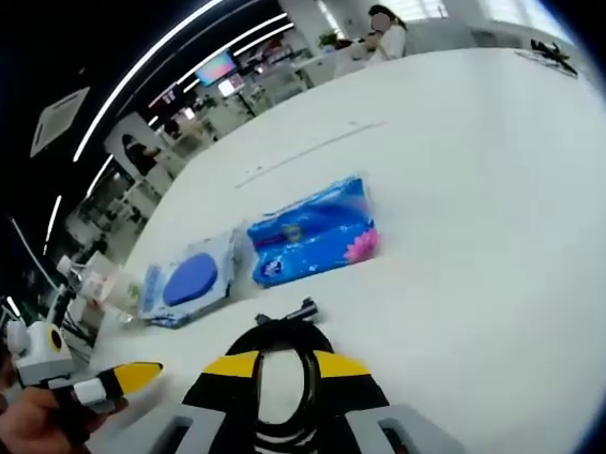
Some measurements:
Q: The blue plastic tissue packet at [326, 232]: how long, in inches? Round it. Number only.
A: 5
